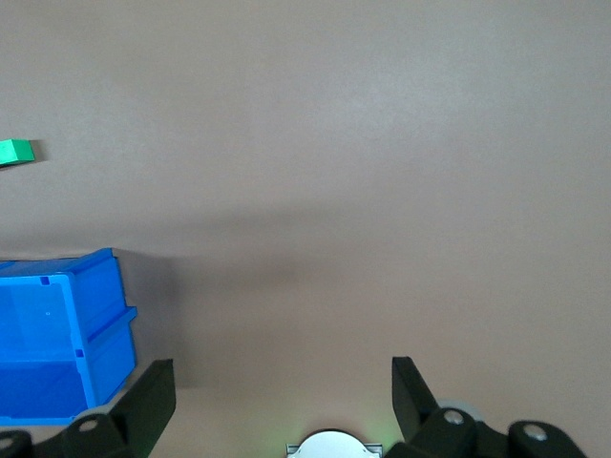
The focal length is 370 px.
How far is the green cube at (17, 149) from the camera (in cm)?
60.1
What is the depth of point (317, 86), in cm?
57.4
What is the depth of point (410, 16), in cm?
54.0
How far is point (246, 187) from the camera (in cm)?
62.1
